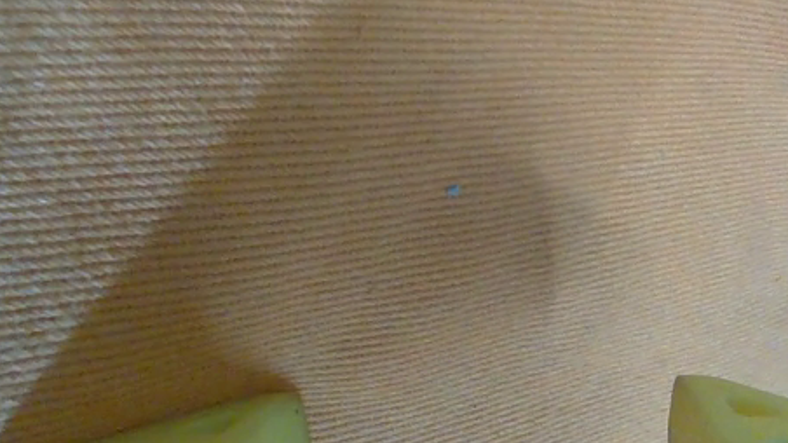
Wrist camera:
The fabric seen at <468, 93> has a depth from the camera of 9.5 centimetres.
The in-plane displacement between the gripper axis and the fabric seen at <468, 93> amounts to 0.1 centimetres left and 3.9 centimetres up.
